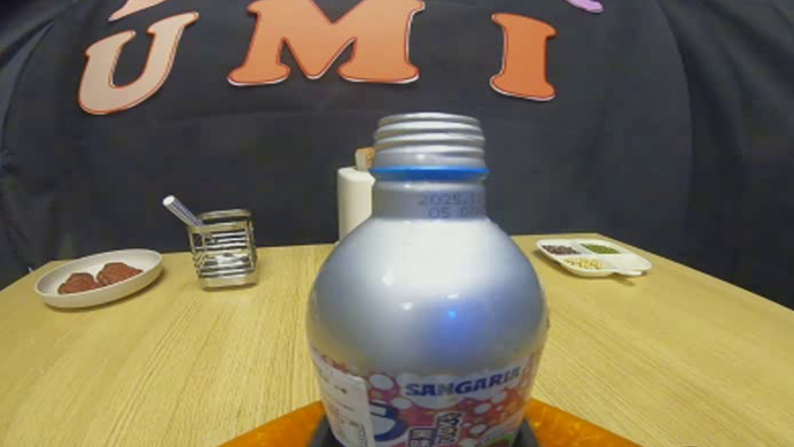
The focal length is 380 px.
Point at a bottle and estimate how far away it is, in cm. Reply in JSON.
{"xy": [426, 306], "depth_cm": 8.1}
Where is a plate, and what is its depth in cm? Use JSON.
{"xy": [145, 260], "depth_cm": 42.8}
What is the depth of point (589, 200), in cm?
69.3
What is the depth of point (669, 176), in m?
0.68
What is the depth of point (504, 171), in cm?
64.2
